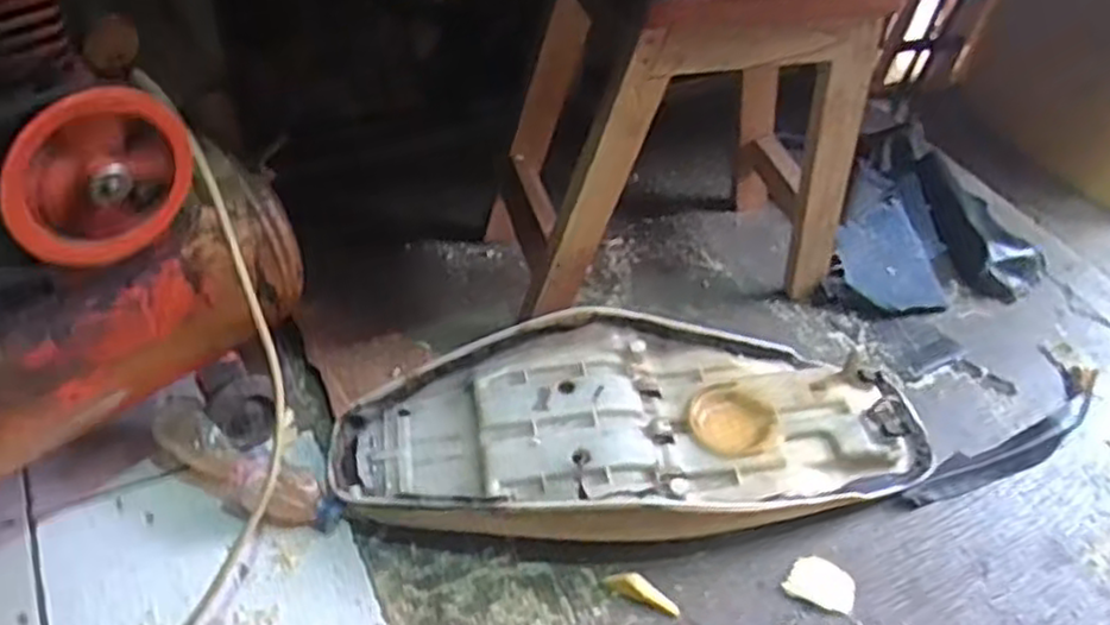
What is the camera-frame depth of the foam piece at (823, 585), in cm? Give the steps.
Edges: (782, 581), (853, 608)
True span across the line of sight ≈ 8.3 cm
Apparent span = √((853 − 782)² + (608 − 581)²) = 76 px
Focal length ≈ 840 px
Distance from the camera = focal length × true span ÷ apparent span = 840 × 8.3 ÷ 76 = 91.7 cm
